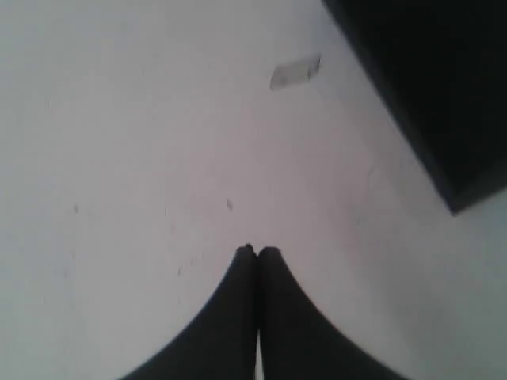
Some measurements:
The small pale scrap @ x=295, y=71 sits 38 cm from the camera.
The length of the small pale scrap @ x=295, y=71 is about 5 cm.
